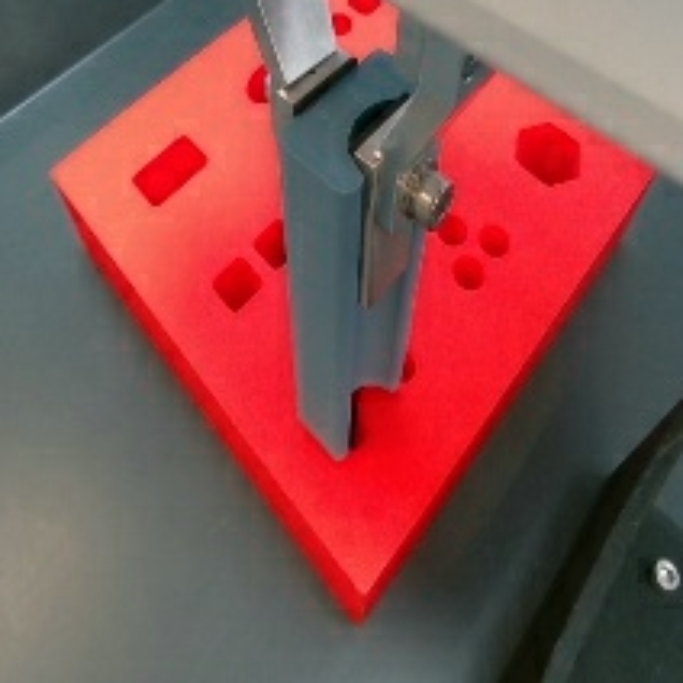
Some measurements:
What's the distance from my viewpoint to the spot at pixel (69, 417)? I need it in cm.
about 25.2 cm
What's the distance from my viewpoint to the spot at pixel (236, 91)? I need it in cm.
about 28.2 cm
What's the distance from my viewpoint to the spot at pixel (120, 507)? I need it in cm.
about 23.3 cm
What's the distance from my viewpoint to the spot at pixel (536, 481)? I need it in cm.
about 24.2 cm
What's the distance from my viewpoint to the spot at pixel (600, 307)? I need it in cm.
about 28.4 cm
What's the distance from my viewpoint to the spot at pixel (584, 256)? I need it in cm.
about 23.6 cm
